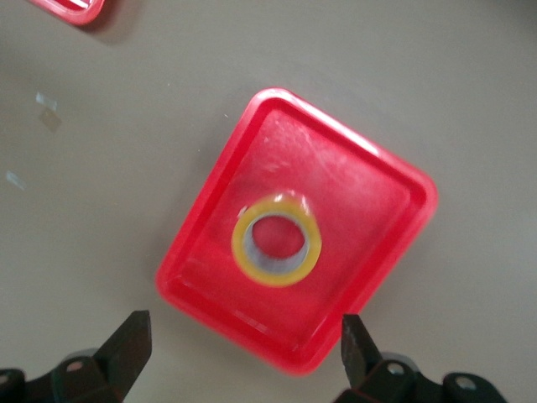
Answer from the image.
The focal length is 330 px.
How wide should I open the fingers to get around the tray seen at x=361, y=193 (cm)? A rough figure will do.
26 cm
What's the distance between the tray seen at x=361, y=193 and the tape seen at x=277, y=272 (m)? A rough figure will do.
0.15 m
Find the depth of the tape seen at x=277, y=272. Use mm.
421 mm
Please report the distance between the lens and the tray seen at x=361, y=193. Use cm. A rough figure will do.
43 cm
